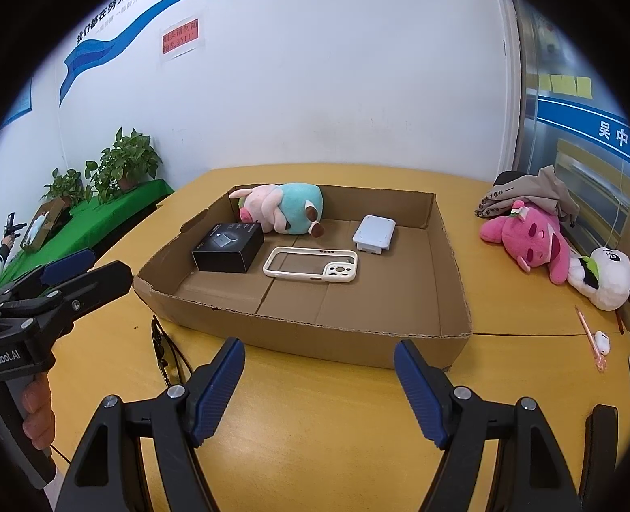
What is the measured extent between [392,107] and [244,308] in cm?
87.8

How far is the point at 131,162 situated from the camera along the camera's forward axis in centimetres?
88.1

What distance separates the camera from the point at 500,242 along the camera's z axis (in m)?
0.463

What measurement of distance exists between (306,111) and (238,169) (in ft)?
1.252

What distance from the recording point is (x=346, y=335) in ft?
0.738

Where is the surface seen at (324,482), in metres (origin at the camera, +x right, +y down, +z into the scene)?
(0.008, 0.218, 0.166)

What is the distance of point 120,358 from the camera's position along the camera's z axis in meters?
0.279

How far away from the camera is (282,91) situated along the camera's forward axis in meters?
0.824

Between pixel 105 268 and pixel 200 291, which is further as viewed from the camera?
pixel 200 291

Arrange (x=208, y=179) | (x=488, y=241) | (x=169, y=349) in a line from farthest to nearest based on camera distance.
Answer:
(x=208, y=179)
(x=488, y=241)
(x=169, y=349)

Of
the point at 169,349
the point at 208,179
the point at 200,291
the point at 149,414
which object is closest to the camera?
the point at 149,414

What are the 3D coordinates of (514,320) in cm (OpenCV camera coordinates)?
(32.1, 9.8, 29.5)

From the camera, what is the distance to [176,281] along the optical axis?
1.265 feet

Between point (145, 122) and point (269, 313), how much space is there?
1283mm

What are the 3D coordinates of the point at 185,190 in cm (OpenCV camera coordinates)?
(-51.0, -26.8, 87.0)

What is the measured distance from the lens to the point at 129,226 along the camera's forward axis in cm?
97.4

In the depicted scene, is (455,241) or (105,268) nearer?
(105,268)

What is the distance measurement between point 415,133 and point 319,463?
1.025 meters

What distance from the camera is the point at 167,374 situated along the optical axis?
261 mm

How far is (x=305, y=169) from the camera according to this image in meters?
0.923

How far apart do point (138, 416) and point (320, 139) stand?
1.022 metres

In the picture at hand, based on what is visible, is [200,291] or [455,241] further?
[455,241]

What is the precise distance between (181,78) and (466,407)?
131.0 cm
